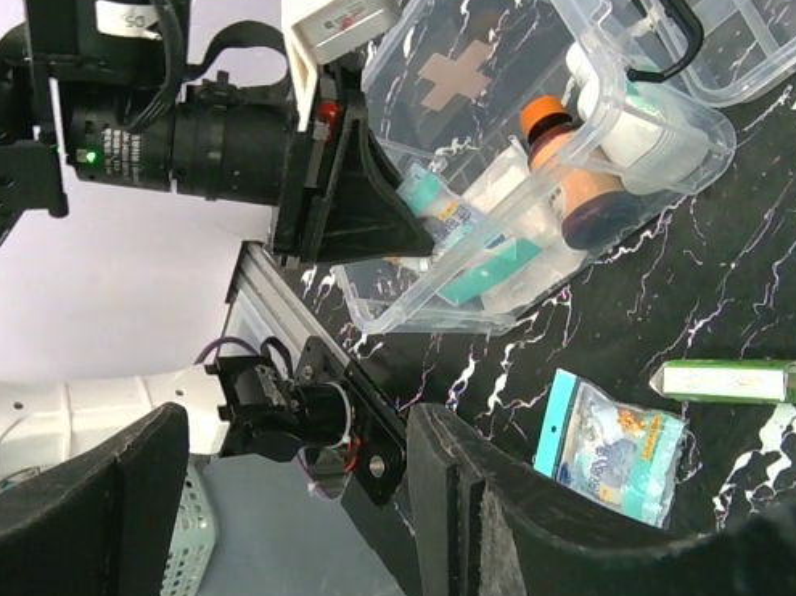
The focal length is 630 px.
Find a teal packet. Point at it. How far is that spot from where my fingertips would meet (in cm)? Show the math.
Where the fingertips would meet: pixel (296, 413), depth ≈ 14.9 cm
Teal packet: pixel (610, 449), depth ≈ 37.8 cm
Forward = object depth − fingertip depth = 37.8 − 14.9 = 22.9 cm
Right of the fingertips ≈ 17.6 cm
Down from the fingertips ≈ 4.8 cm
Distance = √(forward² + right² + down²) = √(22.9² + 17.6² + 4.8²) = 29.3 cm
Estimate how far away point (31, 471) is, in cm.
45.9
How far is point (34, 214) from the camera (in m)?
0.686
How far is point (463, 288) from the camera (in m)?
0.390
